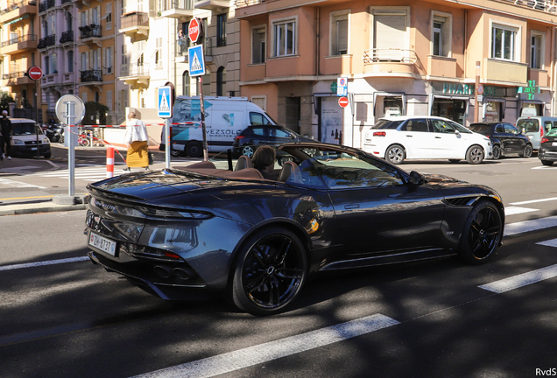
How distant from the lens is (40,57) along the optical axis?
5850cm

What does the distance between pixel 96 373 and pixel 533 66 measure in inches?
1431

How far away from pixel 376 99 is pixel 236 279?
24906mm

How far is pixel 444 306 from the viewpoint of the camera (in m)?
4.72

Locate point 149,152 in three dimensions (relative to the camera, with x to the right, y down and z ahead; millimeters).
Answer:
(-3113, -876, 14297)

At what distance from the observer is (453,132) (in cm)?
2155

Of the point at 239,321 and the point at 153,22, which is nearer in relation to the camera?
the point at 239,321

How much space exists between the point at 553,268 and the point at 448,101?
25439 millimetres

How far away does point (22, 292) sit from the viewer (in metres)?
5.03

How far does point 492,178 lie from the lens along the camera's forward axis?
51.8ft

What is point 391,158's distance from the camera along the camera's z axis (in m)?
20.7

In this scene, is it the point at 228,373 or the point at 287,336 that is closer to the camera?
the point at 228,373

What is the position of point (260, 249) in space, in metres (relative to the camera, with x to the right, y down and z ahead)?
(-0.13, 0.45, 4.39)

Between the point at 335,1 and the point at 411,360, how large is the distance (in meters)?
26.6

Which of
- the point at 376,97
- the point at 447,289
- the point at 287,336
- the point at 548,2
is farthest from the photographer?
the point at 548,2

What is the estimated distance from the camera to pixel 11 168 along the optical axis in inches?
723

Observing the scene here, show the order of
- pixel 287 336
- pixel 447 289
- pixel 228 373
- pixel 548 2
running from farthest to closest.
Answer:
1. pixel 548 2
2. pixel 447 289
3. pixel 287 336
4. pixel 228 373

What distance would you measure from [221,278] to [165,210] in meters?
0.62

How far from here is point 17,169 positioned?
712 inches

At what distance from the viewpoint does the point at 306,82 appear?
98.1 ft

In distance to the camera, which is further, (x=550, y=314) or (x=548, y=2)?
(x=548, y=2)

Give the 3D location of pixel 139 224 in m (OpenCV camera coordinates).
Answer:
(-0.98, 0.25, 4.20)

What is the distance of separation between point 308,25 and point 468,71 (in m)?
8.68
